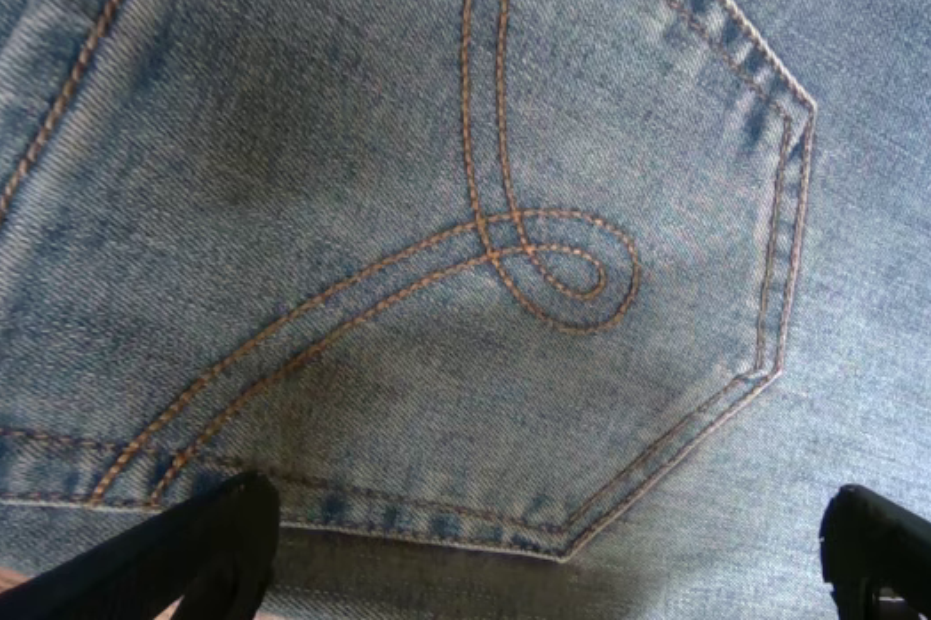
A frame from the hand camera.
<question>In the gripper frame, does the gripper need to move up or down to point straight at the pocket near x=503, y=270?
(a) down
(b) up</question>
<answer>(b)</answer>
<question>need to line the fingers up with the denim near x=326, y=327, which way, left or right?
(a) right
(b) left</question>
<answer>(b)</answer>
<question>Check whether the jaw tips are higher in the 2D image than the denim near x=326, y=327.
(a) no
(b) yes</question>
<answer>(a)</answer>
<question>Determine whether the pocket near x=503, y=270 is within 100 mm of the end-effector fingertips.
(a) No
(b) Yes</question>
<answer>(b)</answer>
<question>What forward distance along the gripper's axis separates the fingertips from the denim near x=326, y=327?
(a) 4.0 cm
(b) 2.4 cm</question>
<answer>(b)</answer>
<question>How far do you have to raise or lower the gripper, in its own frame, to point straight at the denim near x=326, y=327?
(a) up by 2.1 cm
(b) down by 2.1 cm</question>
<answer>(a)</answer>
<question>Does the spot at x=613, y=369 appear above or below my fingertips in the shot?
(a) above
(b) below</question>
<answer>(a)</answer>
